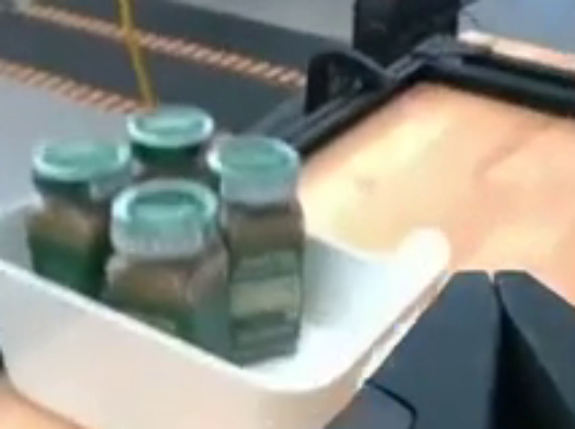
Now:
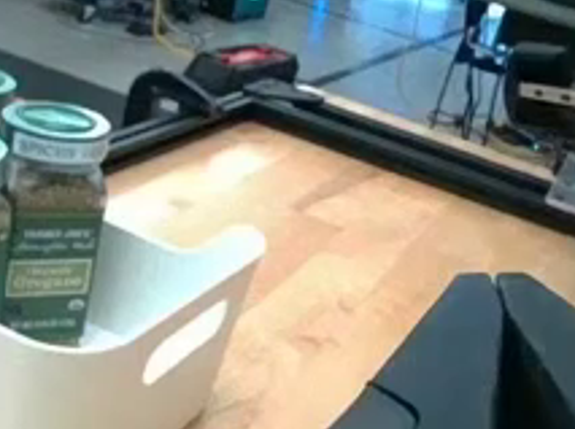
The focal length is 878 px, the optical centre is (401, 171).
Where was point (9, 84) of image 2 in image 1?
[208, 127]
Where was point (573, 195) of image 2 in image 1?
out of view
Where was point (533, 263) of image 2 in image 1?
out of view
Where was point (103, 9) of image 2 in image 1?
out of view
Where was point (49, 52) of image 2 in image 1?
out of view
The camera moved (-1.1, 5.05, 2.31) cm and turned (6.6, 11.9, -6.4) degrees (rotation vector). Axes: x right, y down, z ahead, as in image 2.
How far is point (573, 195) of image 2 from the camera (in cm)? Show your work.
In image 1: out of view, so can't triangulate
Depth ~ 77.2 cm
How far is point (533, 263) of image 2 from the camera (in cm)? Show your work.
In image 1: out of view, so can't triangulate
Depth ~ 65.5 cm
